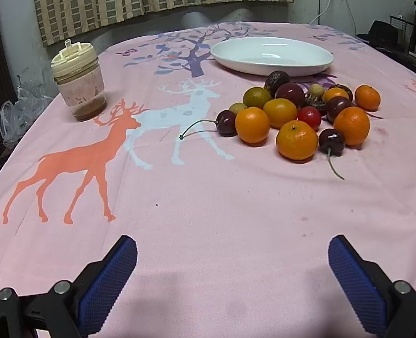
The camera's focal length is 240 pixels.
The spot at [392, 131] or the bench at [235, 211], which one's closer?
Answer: The bench at [235, 211], I think.
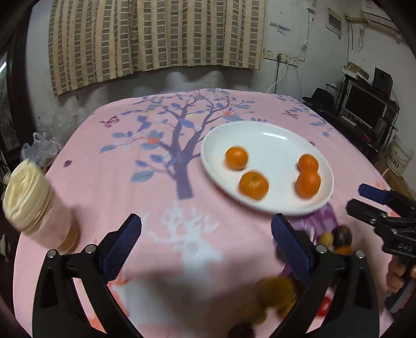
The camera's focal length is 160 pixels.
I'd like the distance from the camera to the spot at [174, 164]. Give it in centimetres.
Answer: Its depth is about 28.2 centimetres.
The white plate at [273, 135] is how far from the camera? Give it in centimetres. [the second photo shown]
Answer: Roughly 35.0 centimetres.
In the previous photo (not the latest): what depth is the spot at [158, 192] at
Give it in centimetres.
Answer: It's roughly 21.4 centimetres from the lens.
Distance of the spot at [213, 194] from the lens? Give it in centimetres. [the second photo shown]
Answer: Around 23.4 centimetres.
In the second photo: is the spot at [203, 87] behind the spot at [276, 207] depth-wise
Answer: yes
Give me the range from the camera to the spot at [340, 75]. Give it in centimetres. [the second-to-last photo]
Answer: It's roughly 38.3 centimetres from the lens.
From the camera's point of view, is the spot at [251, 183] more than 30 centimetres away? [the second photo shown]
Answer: no
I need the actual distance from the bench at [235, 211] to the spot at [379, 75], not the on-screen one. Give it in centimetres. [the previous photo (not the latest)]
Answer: roughly 47.4 centimetres
